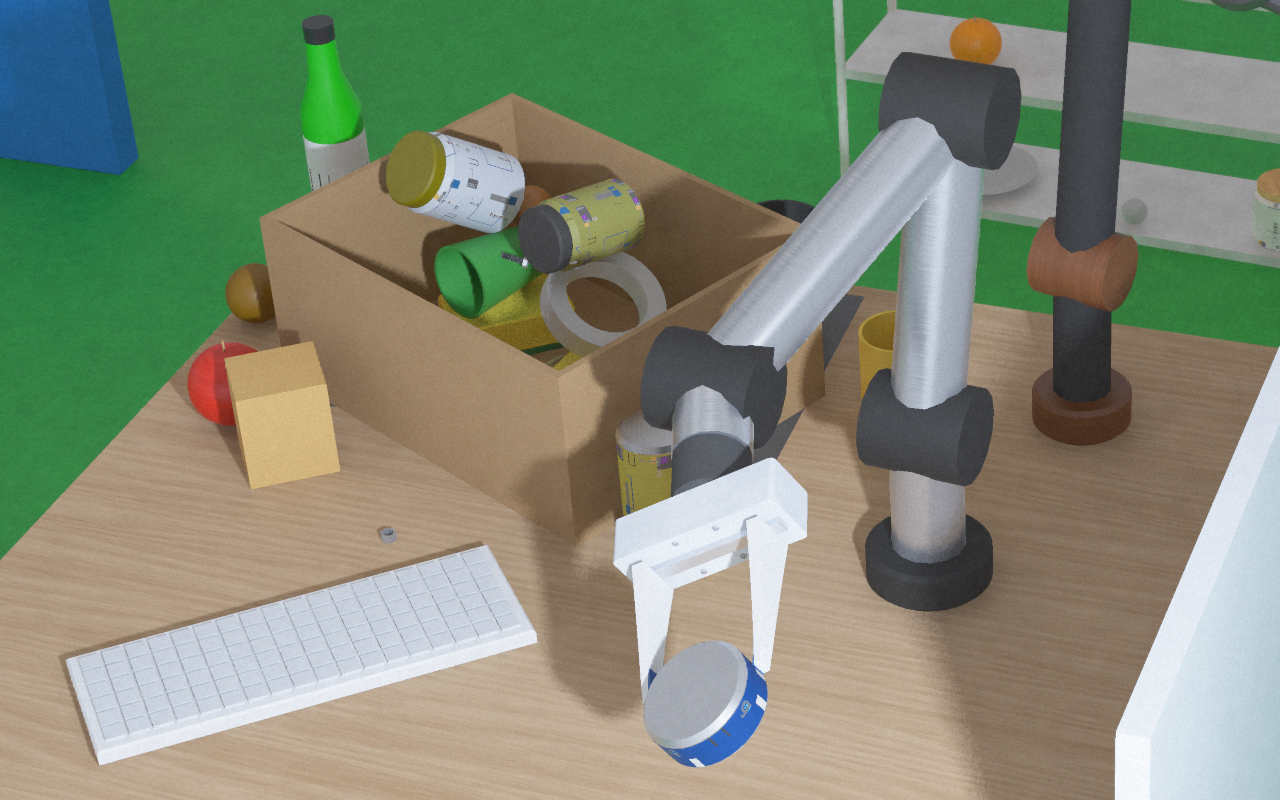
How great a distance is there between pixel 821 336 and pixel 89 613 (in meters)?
0.68

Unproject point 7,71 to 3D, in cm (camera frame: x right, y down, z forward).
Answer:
(-102.5, -53.2, 492.5)

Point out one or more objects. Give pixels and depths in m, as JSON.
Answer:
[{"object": "box", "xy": [282, 414], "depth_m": 2.619}, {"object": "bottle", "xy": [329, 109], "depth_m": 2.911}]

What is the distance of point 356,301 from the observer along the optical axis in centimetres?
264.1

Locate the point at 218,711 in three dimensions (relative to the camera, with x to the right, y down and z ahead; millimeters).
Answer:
(-330, 244, 2377)

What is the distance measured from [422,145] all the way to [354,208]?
0.10 m

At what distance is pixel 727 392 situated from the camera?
2232mm

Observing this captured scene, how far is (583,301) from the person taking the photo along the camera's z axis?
2.87 m

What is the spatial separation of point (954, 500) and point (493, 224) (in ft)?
1.89

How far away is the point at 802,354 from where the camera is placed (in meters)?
2.66

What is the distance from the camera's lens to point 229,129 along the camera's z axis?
16.609 feet

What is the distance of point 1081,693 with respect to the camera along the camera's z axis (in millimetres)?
2338

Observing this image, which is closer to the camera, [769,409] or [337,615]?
[769,409]

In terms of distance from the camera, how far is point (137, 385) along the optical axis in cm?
442.3

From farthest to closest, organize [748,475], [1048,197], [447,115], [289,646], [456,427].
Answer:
[447,115], [1048,197], [456,427], [289,646], [748,475]

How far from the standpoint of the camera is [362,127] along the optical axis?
9.655 feet

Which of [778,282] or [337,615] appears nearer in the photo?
[778,282]

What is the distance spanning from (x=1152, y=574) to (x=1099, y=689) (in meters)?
0.15
